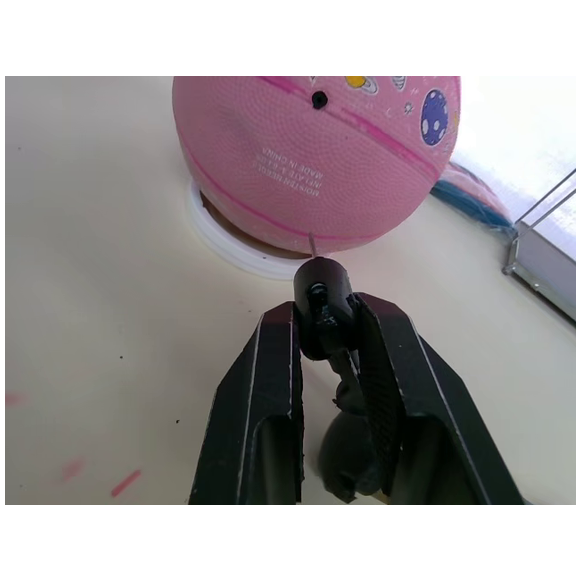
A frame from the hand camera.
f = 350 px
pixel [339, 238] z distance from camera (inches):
7.7
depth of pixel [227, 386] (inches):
2.6
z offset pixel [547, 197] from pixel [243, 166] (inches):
17.3
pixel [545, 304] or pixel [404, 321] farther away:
pixel [545, 304]
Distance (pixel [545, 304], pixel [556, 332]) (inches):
2.2
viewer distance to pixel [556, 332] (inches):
17.3
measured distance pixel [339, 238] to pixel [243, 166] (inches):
2.5
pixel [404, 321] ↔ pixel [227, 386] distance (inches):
1.6
